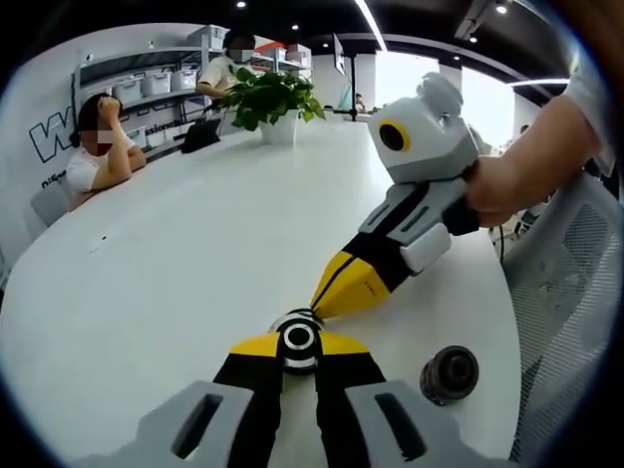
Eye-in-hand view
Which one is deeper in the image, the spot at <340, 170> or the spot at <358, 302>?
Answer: the spot at <340, 170>
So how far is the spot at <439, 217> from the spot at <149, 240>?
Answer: 333 millimetres
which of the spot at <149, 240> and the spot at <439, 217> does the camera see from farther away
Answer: the spot at <149, 240>
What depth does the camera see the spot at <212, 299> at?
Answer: 165 millimetres
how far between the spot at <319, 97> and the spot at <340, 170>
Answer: 5180 millimetres
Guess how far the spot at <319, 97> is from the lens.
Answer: 4454 millimetres
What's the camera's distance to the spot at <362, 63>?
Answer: 3776 millimetres
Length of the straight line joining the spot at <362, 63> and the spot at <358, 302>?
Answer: 5696 millimetres
